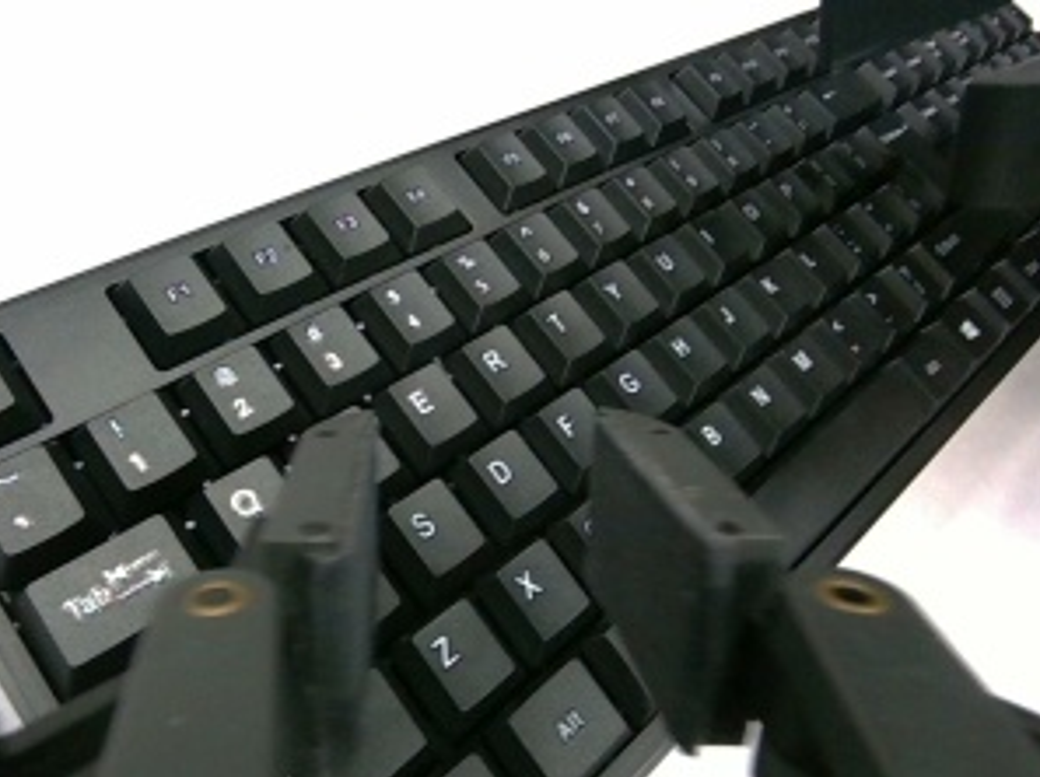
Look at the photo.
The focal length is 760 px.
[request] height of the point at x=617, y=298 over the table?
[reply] 2.2 cm
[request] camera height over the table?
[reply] 13.6 cm
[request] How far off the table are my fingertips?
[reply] 4.1 cm
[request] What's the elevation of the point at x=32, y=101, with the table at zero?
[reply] 0.0 cm
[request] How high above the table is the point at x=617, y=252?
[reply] 2.0 cm
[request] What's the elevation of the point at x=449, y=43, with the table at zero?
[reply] 0.0 cm
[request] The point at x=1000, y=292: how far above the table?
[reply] 1.9 cm
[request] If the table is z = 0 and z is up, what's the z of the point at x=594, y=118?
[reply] 2.4 cm
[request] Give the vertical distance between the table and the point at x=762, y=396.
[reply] 2.1 cm
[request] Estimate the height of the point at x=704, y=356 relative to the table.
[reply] 2.1 cm
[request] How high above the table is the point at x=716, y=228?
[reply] 2.2 cm
